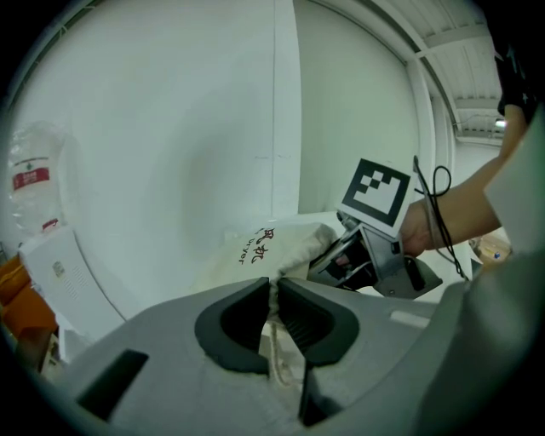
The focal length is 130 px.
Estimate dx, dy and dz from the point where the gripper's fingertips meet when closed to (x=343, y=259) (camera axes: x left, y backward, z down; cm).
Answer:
(-6.8, -1.4, -0.7)

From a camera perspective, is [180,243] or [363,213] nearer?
[363,213]

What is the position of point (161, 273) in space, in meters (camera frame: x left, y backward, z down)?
(0.417, -0.367, 0.215)

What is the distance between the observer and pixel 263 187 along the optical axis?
39.2 centimetres

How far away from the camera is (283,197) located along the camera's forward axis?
0.419 m

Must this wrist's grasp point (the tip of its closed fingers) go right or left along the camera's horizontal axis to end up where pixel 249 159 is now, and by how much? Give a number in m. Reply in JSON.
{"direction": "left", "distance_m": 0.076}

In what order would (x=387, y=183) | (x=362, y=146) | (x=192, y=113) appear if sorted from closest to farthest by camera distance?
(x=387, y=183) → (x=192, y=113) → (x=362, y=146)

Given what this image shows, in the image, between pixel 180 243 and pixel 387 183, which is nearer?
pixel 387 183

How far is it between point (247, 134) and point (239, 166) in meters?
0.099

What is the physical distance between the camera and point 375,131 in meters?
0.619

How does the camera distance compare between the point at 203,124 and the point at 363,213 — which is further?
the point at 203,124

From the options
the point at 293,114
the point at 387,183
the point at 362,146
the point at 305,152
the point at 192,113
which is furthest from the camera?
the point at 362,146

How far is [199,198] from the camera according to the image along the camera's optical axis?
1.145 ft

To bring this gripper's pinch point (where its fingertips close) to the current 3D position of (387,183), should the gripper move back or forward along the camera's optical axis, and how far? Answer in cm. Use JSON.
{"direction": "back", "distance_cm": 1.9}

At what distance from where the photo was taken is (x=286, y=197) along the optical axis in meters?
0.422

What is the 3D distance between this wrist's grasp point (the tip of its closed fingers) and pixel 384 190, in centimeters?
12.1

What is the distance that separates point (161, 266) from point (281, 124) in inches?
25.09

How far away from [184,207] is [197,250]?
15.0 cm

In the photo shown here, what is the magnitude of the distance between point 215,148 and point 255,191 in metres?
0.174

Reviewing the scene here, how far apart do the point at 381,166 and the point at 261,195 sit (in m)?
0.332

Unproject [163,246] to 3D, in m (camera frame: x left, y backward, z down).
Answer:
(0.369, -0.352, 0.102)

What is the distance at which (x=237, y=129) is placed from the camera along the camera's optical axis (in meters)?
0.321

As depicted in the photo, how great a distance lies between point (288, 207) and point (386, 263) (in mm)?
357

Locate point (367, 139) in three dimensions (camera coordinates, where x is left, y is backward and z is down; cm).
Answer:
(-58.3, -61.9, -47.9)

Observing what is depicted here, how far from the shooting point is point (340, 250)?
0.404 feet

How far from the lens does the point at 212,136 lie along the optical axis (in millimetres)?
310

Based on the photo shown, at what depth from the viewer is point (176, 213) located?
34.1cm
